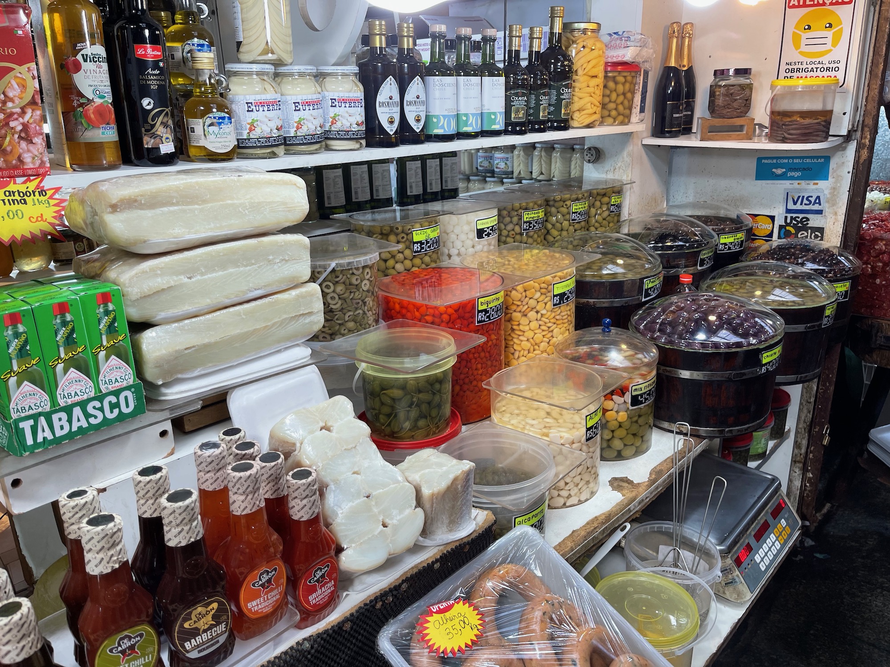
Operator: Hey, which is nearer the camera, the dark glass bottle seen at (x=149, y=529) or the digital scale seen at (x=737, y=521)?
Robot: dark glass bottle
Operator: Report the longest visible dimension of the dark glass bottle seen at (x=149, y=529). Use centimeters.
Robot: 17.3
